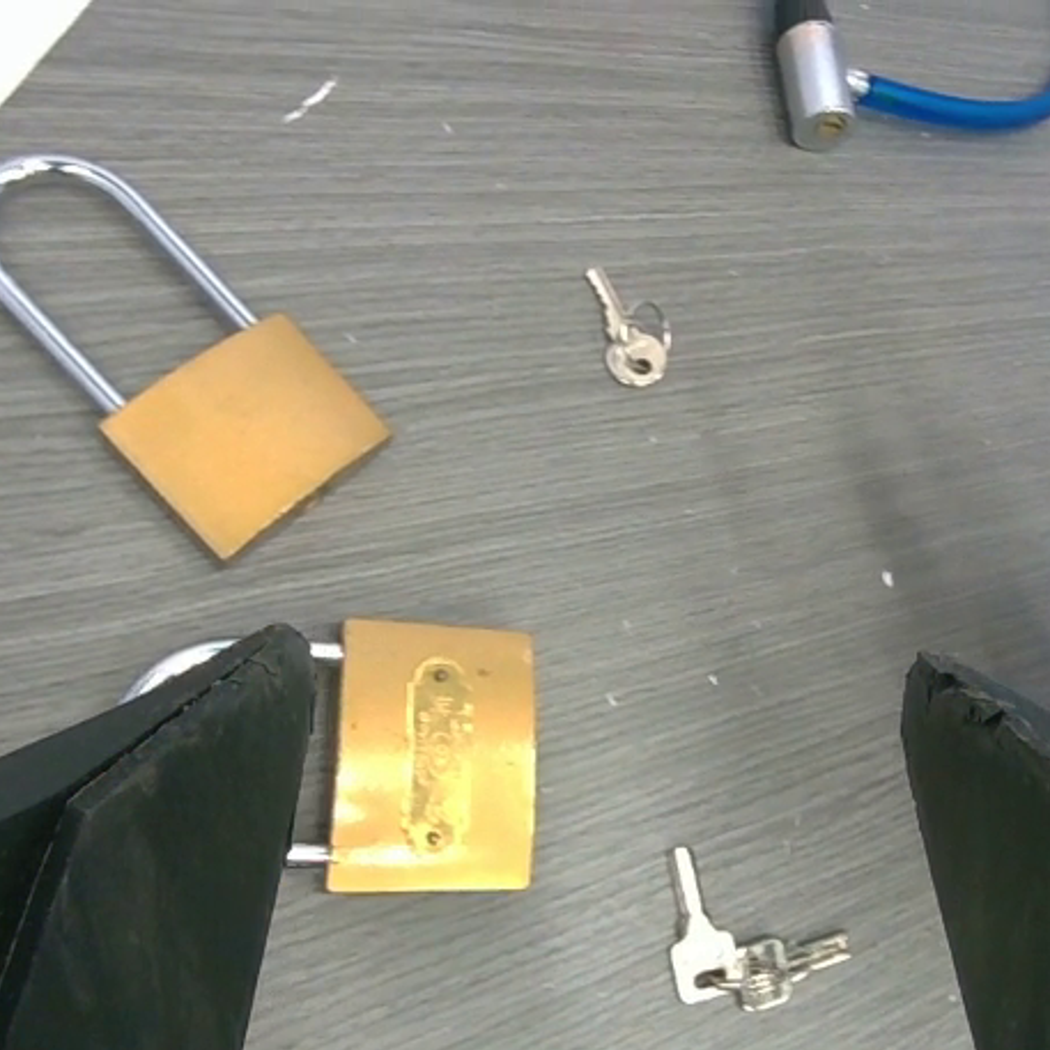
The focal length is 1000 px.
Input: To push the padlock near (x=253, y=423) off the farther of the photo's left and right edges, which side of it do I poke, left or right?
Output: left
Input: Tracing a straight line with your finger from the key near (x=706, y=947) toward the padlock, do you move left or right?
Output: left
